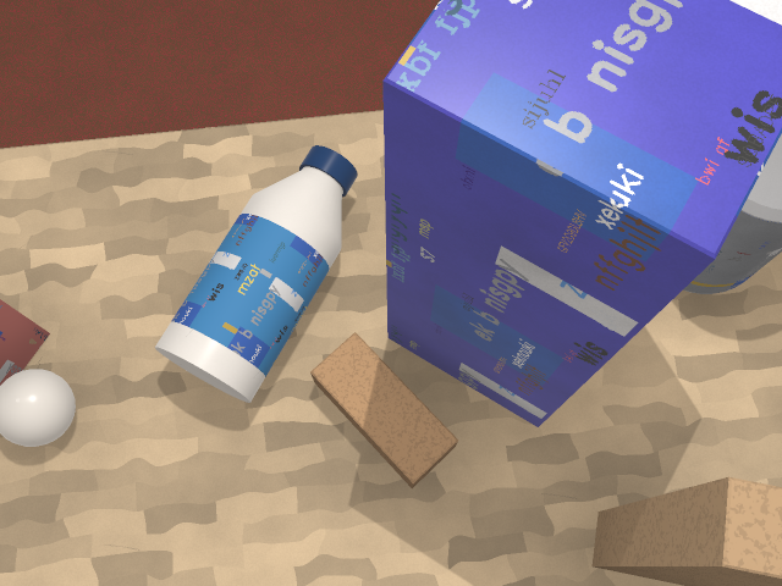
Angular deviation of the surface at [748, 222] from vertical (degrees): 0
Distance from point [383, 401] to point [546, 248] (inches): 7.6
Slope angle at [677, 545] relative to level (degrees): 90
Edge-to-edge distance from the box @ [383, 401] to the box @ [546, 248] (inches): 0.6
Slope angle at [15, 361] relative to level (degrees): 90
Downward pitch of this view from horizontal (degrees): 72
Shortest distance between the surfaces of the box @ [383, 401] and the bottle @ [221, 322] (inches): 0.8
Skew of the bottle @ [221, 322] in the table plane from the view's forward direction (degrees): 28
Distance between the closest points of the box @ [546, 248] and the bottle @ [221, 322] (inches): 1.7
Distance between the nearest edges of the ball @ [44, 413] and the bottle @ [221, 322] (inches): 2.0
